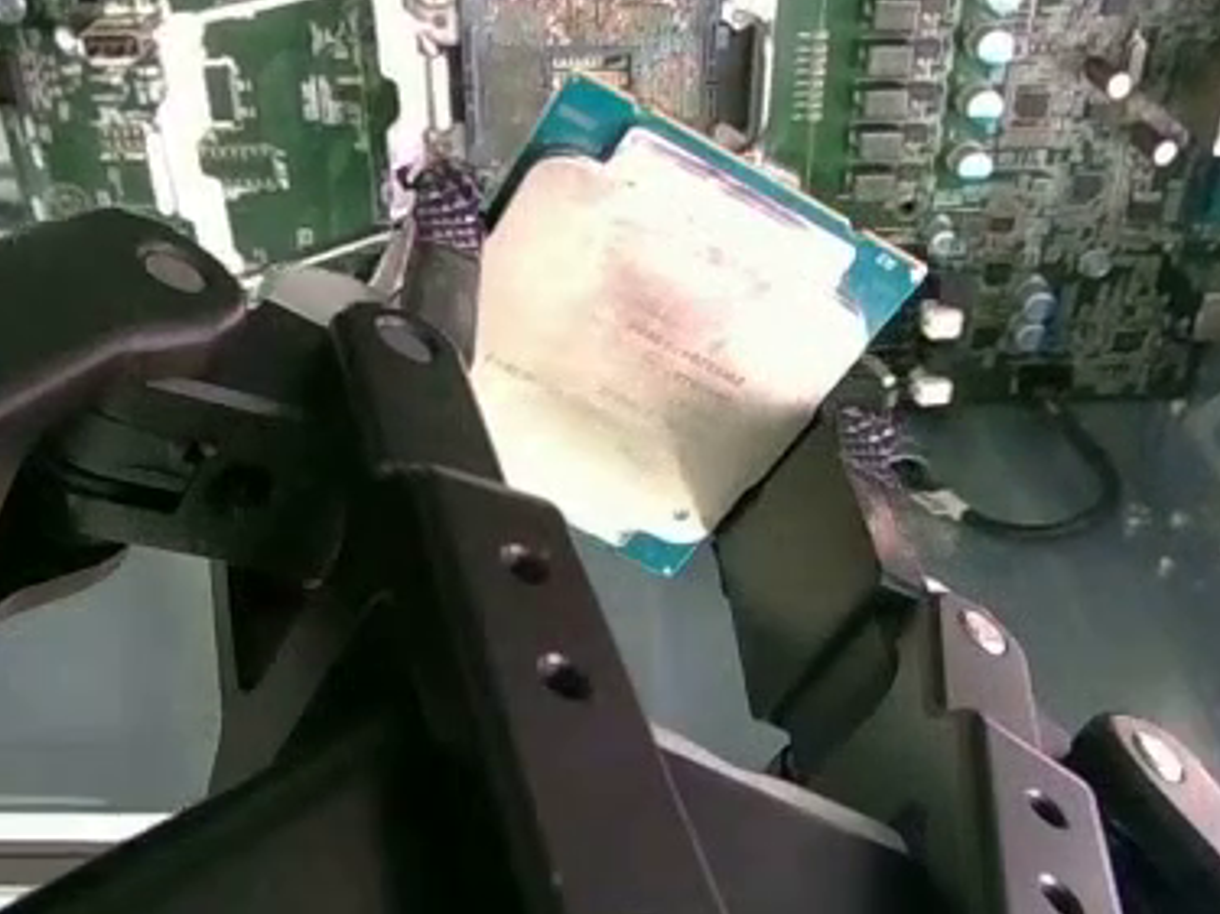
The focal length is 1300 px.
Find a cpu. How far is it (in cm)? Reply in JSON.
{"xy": [675, 343], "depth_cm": 14.4}
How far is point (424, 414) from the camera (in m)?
0.10
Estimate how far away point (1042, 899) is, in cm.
8.3
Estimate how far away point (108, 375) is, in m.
0.09
